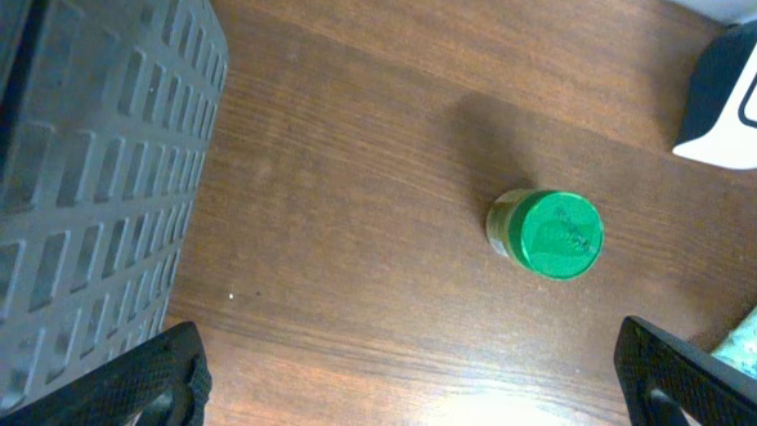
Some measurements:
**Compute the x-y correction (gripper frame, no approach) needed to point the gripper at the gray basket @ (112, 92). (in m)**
left: 0.116, then up: 0.037

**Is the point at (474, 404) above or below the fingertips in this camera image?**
below

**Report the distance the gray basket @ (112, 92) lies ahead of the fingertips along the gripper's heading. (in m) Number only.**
0.091

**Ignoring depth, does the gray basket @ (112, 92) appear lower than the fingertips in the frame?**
no

